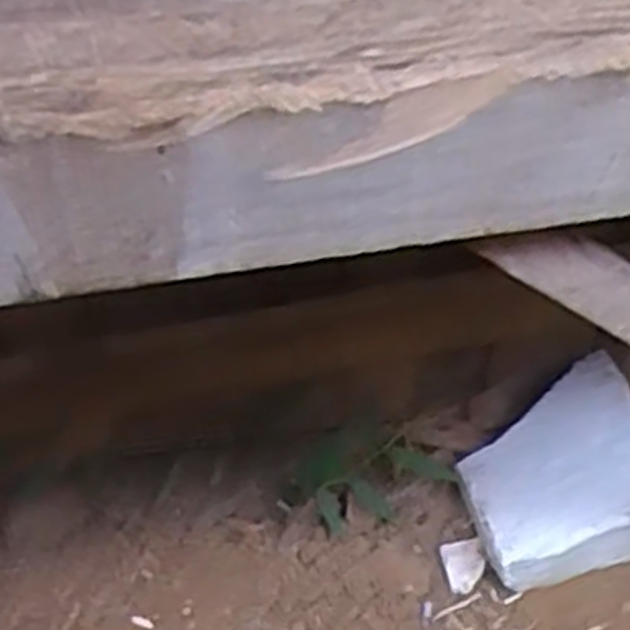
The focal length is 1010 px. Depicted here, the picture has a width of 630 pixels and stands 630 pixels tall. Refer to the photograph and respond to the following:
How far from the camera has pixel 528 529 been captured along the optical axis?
36.84 inches

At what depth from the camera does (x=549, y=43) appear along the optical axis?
1.372 ft

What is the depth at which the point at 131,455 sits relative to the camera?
1110mm

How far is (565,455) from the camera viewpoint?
995mm

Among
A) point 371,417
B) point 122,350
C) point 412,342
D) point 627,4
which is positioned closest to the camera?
point 627,4

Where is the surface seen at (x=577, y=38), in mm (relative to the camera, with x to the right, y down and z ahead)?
(107, -111, 426)

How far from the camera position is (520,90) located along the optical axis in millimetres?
411

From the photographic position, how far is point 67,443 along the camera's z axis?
3.239 feet

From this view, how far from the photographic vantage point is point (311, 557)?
96.9cm

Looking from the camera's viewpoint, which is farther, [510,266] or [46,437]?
[46,437]

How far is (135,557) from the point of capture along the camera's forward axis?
3.325 feet

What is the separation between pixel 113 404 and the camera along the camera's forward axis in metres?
0.936

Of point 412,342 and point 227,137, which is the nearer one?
point 227,137

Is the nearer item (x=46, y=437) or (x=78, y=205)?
(x=78, y=205)

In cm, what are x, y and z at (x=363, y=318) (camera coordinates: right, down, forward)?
(4.5, 0.4, 93.0)

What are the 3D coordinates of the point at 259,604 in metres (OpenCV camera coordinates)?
(-0.054, 0.279, 0.953)

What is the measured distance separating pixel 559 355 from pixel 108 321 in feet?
1.555

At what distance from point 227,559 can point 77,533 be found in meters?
0.169

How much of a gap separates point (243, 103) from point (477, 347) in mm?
652

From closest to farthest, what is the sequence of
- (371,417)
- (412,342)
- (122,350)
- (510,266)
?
1. (510,266)
2. (122,350)
3. (412,342)
4. (371,417)

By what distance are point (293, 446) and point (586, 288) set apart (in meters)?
0.642

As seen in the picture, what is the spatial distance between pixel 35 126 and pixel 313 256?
0.406 feet

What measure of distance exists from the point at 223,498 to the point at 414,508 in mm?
216
